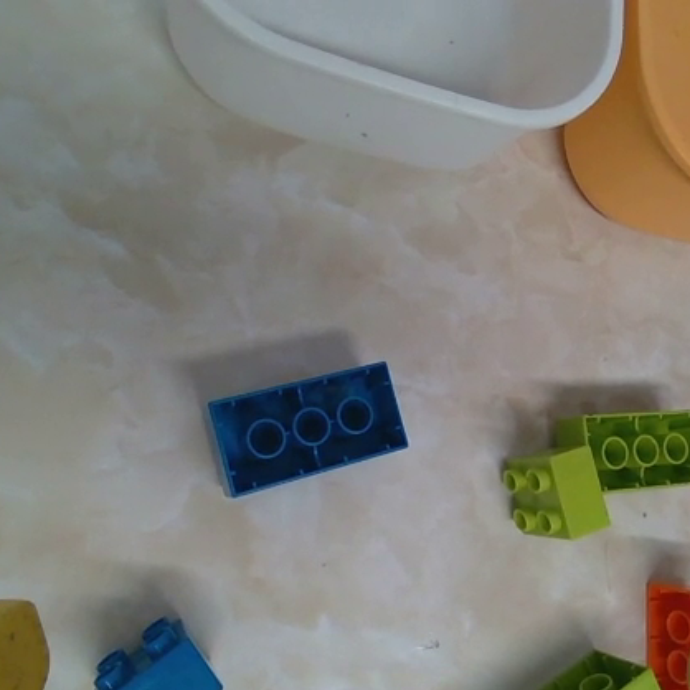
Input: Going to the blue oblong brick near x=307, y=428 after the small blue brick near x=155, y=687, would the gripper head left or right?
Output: Right
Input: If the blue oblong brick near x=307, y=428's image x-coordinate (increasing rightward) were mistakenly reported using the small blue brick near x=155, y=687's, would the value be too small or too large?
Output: Too small
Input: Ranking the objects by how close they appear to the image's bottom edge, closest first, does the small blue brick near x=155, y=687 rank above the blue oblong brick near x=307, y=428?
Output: Yes
